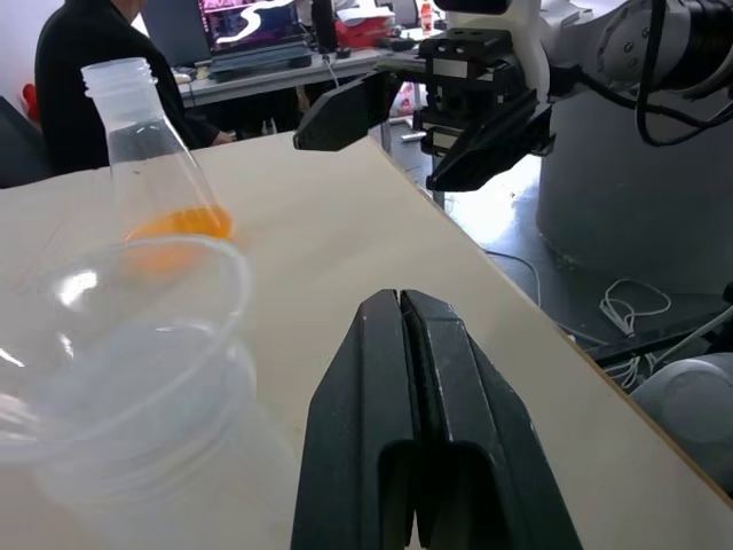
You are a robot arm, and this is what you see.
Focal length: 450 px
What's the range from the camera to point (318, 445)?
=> 5.9 centimeters.
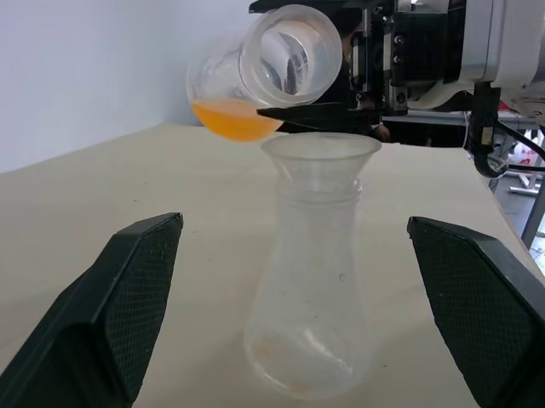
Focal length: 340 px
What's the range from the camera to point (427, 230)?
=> 9.1 centimeters.
